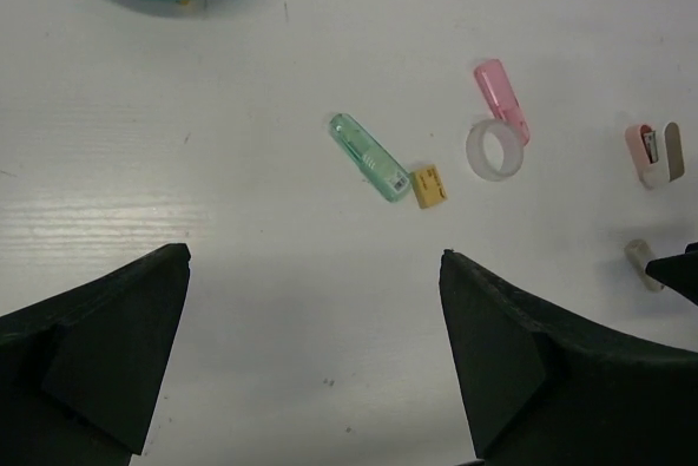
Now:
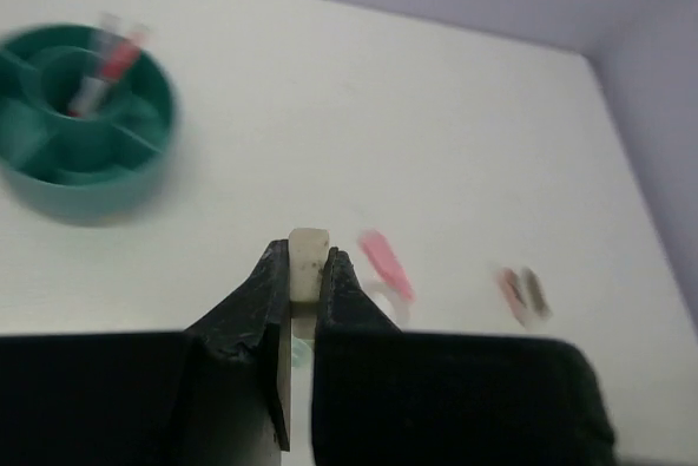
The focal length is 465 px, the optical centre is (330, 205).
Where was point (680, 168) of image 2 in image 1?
out of view
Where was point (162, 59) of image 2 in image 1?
out of view
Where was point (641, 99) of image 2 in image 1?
out of view
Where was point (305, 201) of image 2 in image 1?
[412, 11]
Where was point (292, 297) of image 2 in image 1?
on the gripper
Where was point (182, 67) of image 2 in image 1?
out of view
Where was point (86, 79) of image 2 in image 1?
out of view
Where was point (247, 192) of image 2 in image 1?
out of view
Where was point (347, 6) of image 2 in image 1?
out of view
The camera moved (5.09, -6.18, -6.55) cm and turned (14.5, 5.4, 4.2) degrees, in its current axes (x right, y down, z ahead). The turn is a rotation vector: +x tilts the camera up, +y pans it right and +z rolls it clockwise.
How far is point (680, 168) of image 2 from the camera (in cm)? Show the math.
In image 1: out of view, so can't triangulate
Depth by eye ≈ 73.9 cm
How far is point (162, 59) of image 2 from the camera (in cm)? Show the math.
In image 1: out of view, so can't triangulate
Depth by eye ≈ 50.2 cm
